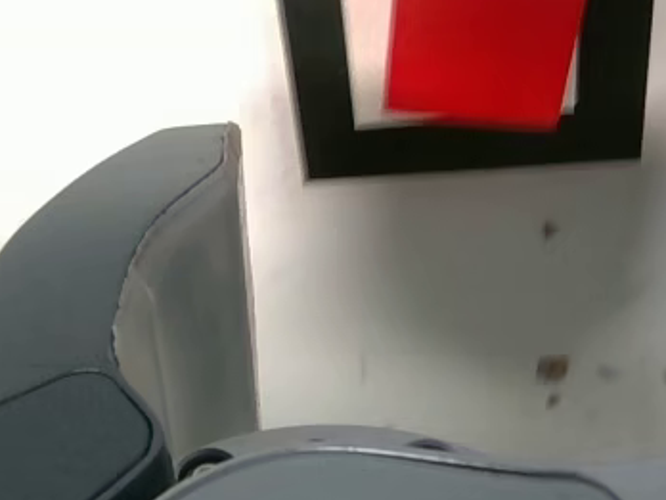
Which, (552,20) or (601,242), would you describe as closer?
(552,20)

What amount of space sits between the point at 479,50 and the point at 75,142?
0.135m

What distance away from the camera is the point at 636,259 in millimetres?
242

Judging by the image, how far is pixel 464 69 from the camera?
172 mm

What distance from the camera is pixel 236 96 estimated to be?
22.3 centimetres

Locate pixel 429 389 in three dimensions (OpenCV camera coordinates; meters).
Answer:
(0.034, 0.050, 0.279)

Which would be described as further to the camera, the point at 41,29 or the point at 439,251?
the point at 439,251

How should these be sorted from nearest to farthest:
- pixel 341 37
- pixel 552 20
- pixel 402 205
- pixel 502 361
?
pixel 552 20
pixel 341 37
pixel 402 205
pixel 502 361

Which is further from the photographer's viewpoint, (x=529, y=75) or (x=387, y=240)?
(x=387, y=240)

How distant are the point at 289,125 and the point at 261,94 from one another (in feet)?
0.043

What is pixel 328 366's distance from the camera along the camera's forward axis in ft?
0.911

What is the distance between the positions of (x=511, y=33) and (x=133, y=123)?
12.1 cm

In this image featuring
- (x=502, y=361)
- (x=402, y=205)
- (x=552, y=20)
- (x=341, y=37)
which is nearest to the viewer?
(x=552, y=20)

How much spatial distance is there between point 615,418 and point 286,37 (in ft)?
0.574

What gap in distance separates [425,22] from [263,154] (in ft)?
0.266

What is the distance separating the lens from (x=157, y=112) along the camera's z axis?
22.8 cm

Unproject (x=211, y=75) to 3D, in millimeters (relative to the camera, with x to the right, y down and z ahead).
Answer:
(-37, -53, 220)

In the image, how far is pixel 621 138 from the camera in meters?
0.221

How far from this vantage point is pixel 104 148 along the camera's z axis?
0.776 feet

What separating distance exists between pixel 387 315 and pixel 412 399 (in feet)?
0.128

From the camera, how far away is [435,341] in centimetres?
26.7

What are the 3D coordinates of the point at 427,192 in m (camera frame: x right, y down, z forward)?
(0.029, -0.018, 0.236)

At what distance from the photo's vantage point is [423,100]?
177 mm
